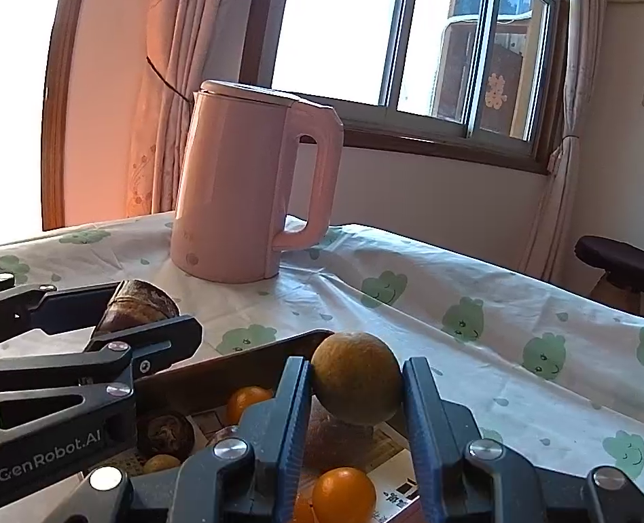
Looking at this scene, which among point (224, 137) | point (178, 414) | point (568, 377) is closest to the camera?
point (178, 414)

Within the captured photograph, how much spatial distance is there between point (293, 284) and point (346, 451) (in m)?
0.284

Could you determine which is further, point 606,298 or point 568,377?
point 606,298

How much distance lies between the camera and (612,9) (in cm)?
176.3

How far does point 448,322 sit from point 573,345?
134 millimetres

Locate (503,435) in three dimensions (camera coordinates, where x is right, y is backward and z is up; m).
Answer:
(0.134, -0.271, -0.130)

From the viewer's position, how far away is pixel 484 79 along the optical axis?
5.544 ft

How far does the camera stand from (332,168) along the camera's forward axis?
0.436 m

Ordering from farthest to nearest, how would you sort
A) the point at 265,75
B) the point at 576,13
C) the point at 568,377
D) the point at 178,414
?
1. the point at 576,13
2. the point at 265,75
3. the point at 568,377
4. the point at 178,414

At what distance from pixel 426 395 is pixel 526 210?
2316 mm

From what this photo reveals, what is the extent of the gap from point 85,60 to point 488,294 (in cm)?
104.7

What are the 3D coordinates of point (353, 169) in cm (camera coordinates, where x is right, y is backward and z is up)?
(10.7, -141.5, 31.8)

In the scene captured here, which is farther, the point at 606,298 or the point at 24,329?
the point at 606,298

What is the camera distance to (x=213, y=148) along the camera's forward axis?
42.6 cm

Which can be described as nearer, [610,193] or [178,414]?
[178,414]

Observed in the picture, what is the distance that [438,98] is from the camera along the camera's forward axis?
5.479 feet

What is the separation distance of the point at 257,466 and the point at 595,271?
7.817 ft

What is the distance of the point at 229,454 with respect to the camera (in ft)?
0.248

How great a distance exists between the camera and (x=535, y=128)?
201.2 centimetres

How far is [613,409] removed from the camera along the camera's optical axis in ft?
0.983

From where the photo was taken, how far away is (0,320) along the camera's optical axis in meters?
0.137

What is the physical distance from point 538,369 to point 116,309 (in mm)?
365

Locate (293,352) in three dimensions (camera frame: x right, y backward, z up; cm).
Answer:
(-2.1, -29.7, -6.6)
